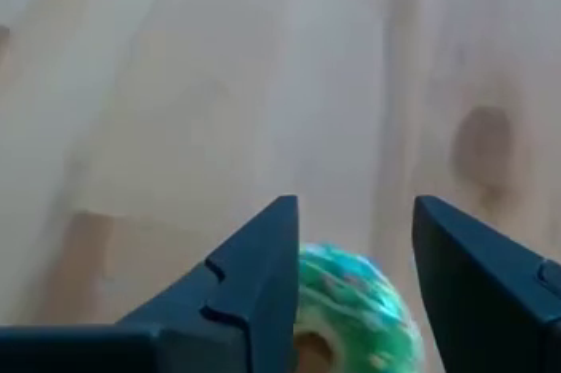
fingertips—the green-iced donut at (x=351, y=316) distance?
Approximately 0.022 m
